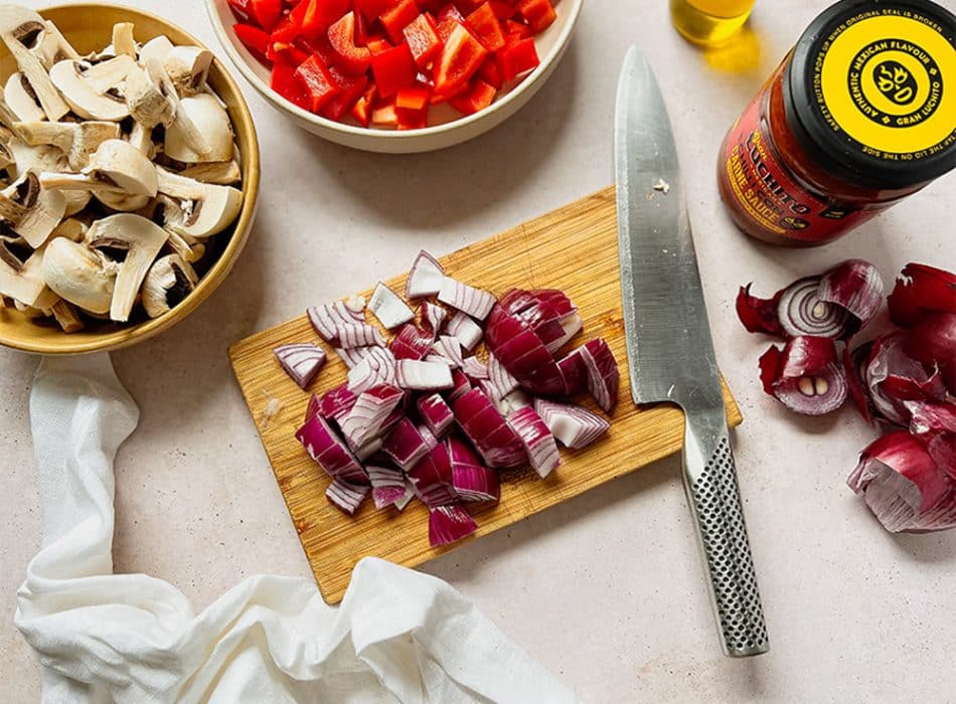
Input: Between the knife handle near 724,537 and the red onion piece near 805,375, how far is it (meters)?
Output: roughly 0.098 m
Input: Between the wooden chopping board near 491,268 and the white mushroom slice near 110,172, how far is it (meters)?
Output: roughly 0.207 m
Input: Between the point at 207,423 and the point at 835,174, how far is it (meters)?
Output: roughly 0.355 m
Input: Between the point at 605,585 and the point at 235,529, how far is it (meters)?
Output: roughly 0.203 m
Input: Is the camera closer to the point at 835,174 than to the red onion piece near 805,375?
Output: yes
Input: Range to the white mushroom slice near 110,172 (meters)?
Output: roughly 0.644 m
